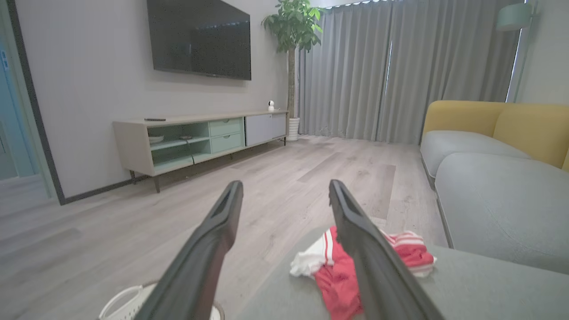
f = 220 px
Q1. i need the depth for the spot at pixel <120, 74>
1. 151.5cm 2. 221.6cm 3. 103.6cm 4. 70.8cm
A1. 1

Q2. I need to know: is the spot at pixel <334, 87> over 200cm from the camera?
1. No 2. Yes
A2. 2

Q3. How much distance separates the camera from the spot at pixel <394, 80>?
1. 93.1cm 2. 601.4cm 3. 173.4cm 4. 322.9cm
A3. 4

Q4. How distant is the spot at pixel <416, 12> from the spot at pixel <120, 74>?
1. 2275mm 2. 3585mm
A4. 2

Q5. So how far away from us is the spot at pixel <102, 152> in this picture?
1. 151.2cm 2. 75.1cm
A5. 1

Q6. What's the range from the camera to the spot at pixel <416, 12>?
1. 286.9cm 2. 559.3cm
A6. 1

